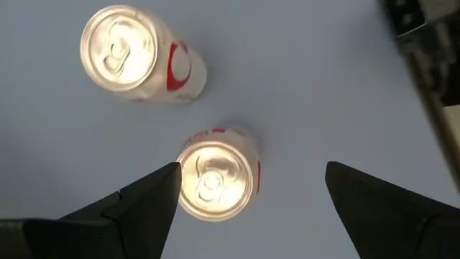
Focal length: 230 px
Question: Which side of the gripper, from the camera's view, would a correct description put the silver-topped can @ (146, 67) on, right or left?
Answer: left

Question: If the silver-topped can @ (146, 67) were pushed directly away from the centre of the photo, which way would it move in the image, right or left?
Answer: left

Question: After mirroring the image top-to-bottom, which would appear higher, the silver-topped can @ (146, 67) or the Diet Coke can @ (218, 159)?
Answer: the Diet Coke can

